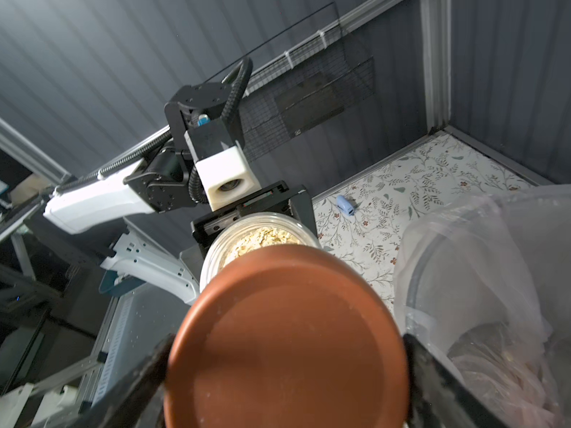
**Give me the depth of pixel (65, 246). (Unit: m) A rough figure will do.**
About 0.39 m.

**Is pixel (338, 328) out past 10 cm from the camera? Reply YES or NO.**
NO.

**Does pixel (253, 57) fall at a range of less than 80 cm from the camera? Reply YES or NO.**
YES.

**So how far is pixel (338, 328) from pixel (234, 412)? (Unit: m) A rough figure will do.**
About 0.04 m.

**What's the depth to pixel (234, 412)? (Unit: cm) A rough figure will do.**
About 8 cm.

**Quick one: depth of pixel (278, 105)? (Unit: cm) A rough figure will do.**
About 62 cm.

